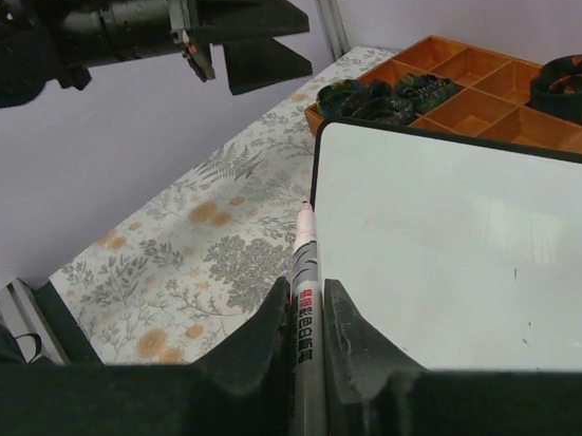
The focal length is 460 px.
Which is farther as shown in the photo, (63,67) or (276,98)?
(276,98)

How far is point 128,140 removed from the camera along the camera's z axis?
0.753 m

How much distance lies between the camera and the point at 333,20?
2.968 feet

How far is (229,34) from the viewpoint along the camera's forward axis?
32.9 cm

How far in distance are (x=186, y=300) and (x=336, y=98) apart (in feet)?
1.191

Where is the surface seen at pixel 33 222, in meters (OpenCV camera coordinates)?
(-0.389, 0.007, 0.705)

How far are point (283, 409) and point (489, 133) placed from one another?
53.3 centimetres

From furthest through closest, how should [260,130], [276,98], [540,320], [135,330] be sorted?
[276,98]
[260,130]
[135,330]
[540,320]

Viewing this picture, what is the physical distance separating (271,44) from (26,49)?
19.6 centimetres

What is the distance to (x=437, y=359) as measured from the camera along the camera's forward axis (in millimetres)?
354

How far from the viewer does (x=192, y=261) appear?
616mm

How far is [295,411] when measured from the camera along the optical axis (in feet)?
0.298

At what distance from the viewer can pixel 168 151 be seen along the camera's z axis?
0.805 metres

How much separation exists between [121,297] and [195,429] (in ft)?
2.029

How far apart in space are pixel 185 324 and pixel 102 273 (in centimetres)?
19.2

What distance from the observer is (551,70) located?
54.2cm

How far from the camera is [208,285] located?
57.4 cm

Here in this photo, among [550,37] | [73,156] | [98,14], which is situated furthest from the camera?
[73,156]

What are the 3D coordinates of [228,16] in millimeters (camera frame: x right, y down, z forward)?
(-44, -144, 332)

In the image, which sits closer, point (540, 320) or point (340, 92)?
point (540, 320)

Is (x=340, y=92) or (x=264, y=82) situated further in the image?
(x=340, y=92)

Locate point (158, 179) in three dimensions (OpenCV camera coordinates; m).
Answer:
(-0.229, -0.066, 0.811)

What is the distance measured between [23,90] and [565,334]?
0.416m
